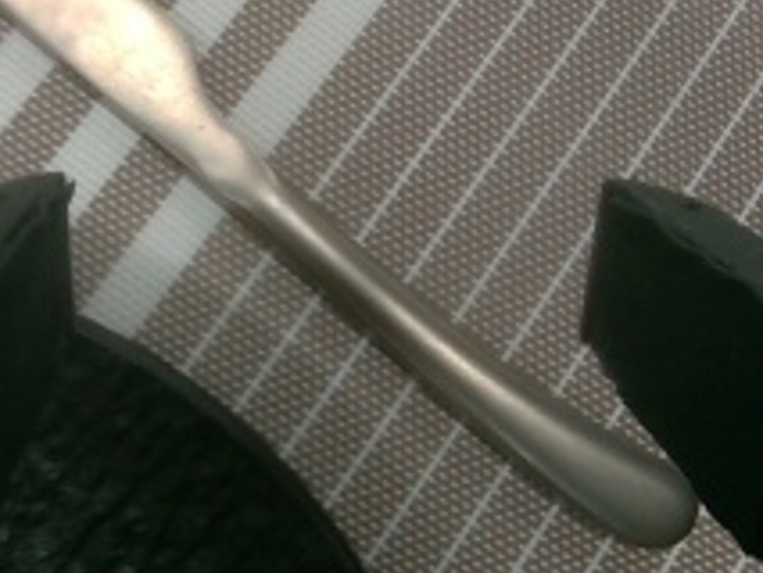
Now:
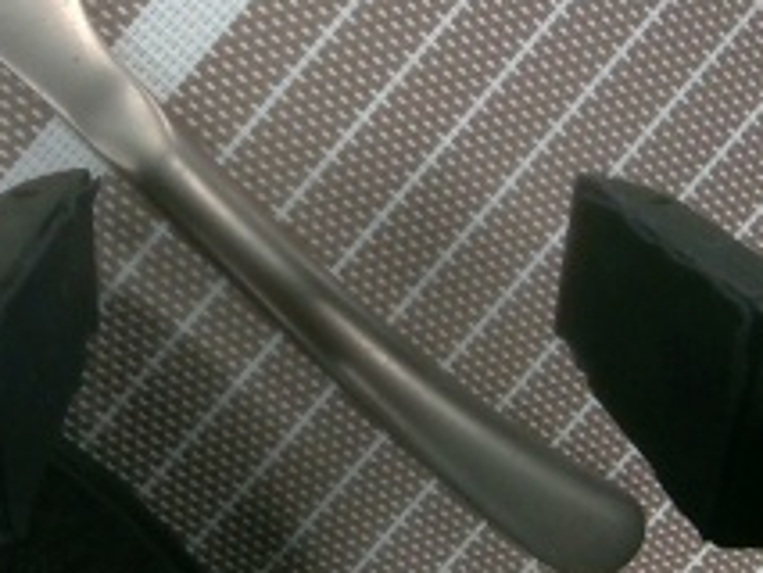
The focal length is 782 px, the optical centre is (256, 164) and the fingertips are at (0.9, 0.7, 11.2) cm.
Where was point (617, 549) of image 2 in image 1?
[675, 517]
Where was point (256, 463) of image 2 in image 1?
[355, 454]
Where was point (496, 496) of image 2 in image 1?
[561, 474]
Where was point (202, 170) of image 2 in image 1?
[296, 206]
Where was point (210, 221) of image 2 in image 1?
[304, 247]
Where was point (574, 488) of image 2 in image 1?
[629, 466]
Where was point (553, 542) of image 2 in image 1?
[616, 513]
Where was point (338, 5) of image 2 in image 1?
[386, 83]
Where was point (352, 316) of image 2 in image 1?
[422, 319]
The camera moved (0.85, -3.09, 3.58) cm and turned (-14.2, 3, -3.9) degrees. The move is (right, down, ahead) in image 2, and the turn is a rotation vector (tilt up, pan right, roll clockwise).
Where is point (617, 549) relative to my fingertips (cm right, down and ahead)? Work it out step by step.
Same point in image 1: (675, 517)
Lens distortion: small
With the camera's turn undone = (675, 517) rotated by (14.2, -3, 3.9) degrees = (578, 321)
Parallax in y = 321 - 549 = -228 px
Pixels from centre = 321 - 164 = 157 px
Depth = (focal length * move down - pixels from centre * move ahead) / parallax = (782 * (-3.09) - 157 * 3.58) / (-228) = (-2416.38 - 562.06) / (-228) = -2978.44 / (-228) = 13.1 cm
Right of the camera = (x - centre x) * depth / focal length = (617 - 256) * 13.1 / 782 = 6.0 cm
Down from the camera = (y - centre y) * depth / focal length = (549 - 164) * 13.1 / 782 = 6.4 cm
From the fingertips = (right, down, depth) - fingertips = (6.0, 6.4, 13.1) - (0.9, 0.7, 11.2) = (5.1, 5.7, 1.9) cm
Between the fingers? no
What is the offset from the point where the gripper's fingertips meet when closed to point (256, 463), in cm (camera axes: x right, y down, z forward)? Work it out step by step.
Same point in image 1: (355, 454)
Lens distortion: small
With the camera's turn undone = (355, 454) rotated by (14.2, -3, 3.9) degrees = (297, 252)
Parallax in y = 252 - 463 = -211 px
Pixels from centre = 252 - 164 = 88 px
Depth = (focal length * move down - pixels from centre * move ahead) / parallax = (782 * (-3.09) - 88 * 3.58) / (-211) = (-2416.38 - 315.04) / (-211) = -2731.42 / (-211) = 12.9 cm
Right of the camera = (x - centre x) * depth / focal length = (256 - 256) * 12.9 / 782 = 0.0 cm
Down from the camera = (y - centre y) * depth / focal length = (463 - 164) * 12.9 / 782 = 4.9 cm
From the fingertips = (right, down, depth) - fingertips = (0.0, 4.9, 12.9) - (0.9, 0.7, 11.2) = (-0.9, 4.2, 1.7) cm
Between the fingers? no
